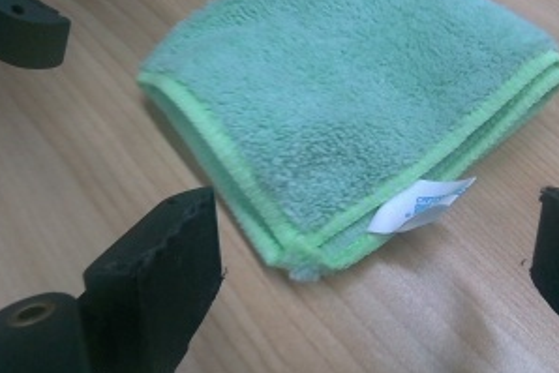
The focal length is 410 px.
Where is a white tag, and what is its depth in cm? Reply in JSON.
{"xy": [423, 201], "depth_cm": 12.8}
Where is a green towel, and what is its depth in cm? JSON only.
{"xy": [346, 79], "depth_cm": 14.9}
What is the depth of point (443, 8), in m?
0.156
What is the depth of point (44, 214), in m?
0.156
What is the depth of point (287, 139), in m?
0.136
